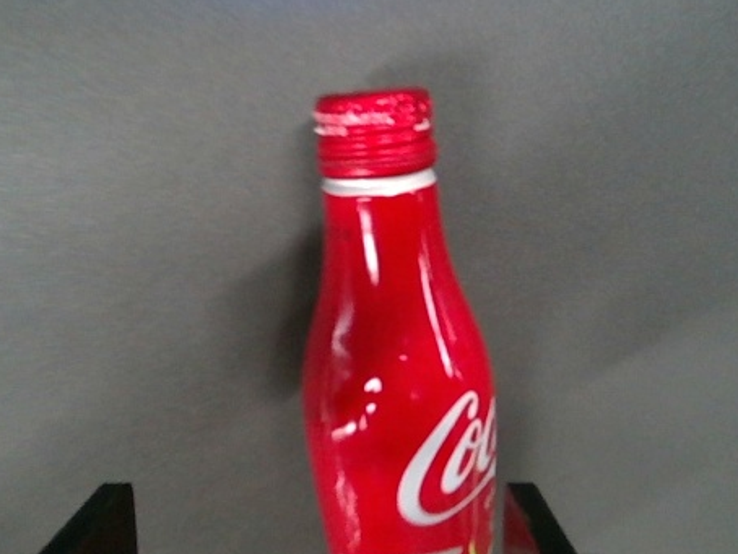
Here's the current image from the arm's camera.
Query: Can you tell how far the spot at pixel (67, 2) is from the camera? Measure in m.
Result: 0.147 metres
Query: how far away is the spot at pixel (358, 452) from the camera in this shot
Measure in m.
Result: 0.142 metres
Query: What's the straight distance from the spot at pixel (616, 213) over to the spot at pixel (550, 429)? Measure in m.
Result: 0.071 metres
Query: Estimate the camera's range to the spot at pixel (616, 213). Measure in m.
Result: 0.177 metres
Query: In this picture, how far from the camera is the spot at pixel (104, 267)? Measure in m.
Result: 0.169 metres
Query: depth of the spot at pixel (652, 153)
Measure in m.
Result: 0.172 metres
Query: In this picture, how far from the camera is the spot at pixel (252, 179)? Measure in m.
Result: 0.165 metres
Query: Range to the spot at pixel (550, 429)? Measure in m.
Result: 0.199 metres
